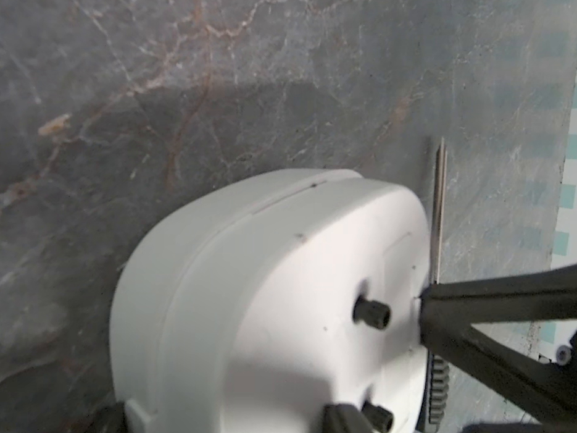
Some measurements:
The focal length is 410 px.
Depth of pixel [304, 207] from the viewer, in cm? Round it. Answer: Its depth is about 10 centimeters.
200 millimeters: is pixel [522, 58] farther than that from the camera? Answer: yes
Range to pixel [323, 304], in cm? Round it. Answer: 10 centimeters, roughly.
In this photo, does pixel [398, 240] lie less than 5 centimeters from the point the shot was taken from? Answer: no
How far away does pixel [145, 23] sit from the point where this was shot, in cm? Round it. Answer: Looks like 9 centimeters.
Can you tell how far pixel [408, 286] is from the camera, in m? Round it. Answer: Roughly 0.14 meters.
